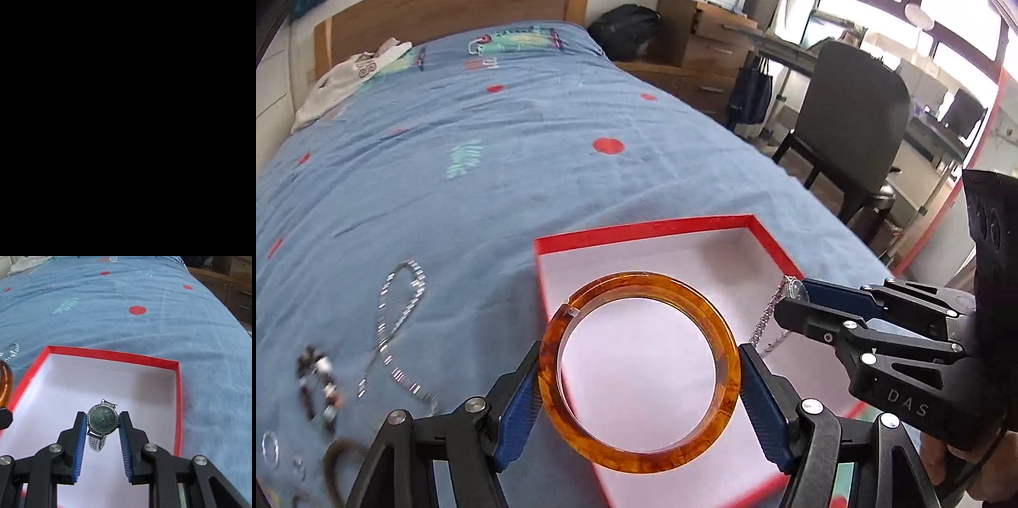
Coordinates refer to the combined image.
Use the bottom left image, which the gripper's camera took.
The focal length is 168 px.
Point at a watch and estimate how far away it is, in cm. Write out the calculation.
Position in the image: (102, 420)
Opposite edges: (87, 413), (111, 433)
Size in pixels = √((111 - 87)² + (433 - 413)²) = 31 px
Physical size ≈ 2.3 cm
Distance = focal length × physical size / size in pixels = 168 × 2.3 / 31 = 12.5 cm
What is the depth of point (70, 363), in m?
0.268
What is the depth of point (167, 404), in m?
0.208
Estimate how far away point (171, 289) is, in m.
0.483
